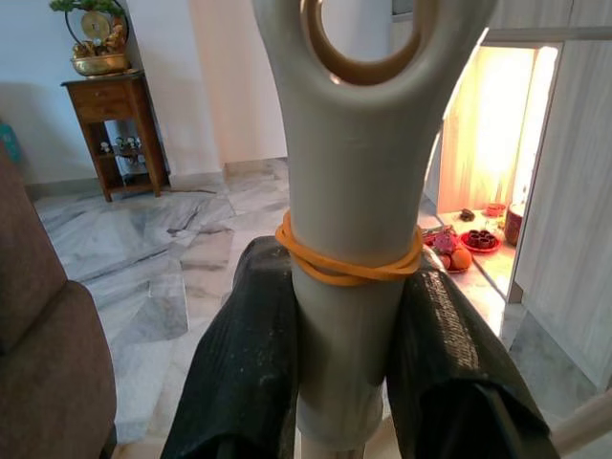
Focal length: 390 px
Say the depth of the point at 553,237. 101.1 cm
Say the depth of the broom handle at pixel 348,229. 5.9 cm
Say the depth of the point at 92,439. 81.2 cm
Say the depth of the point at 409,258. 6.5 cm
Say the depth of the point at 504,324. 115.7 cm
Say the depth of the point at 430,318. 7.0 cm
